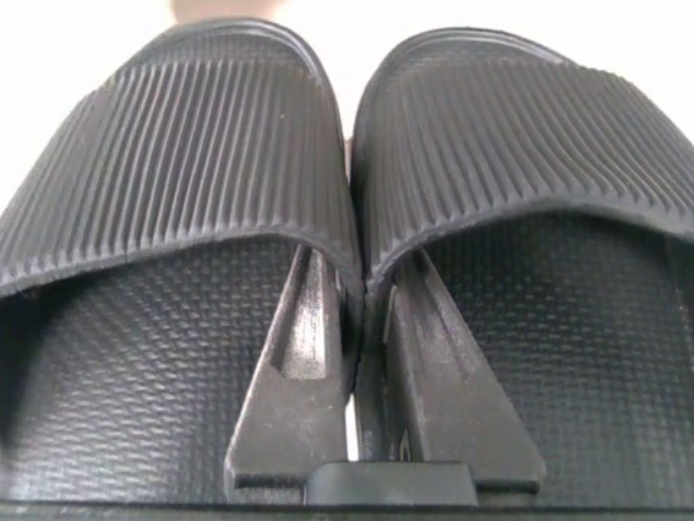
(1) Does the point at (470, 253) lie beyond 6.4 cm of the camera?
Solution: Yep
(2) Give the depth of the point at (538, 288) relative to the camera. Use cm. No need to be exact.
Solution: 15 cm
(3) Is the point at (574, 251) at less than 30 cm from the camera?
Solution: Yep
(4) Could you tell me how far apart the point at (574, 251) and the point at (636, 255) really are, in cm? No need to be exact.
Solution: 2 cm
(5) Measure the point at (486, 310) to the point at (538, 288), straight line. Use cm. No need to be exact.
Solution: 2 cm
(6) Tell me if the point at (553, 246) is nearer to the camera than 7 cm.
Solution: Nope
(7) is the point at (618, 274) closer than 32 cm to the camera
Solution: Yep
